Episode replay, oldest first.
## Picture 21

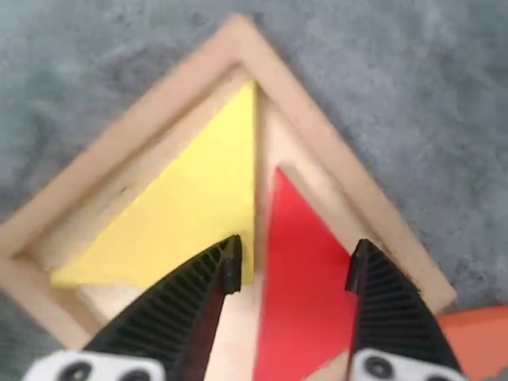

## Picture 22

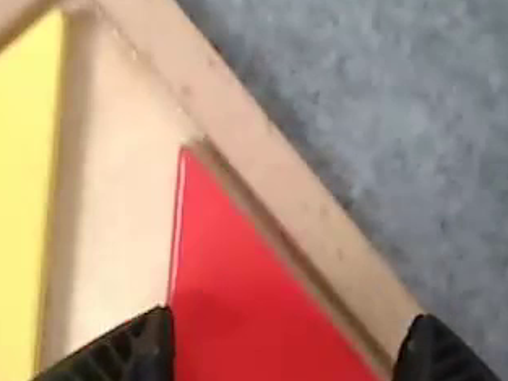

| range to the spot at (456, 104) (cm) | 14.0 |
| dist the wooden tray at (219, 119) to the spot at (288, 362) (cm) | 4.7 |
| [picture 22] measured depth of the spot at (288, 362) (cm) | 13.7 |
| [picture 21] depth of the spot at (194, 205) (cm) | 13.2 |
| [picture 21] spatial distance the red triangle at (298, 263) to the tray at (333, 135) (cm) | 4.9 |
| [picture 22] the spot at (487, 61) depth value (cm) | 14.0 |
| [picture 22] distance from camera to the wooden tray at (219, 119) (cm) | 12.8 |
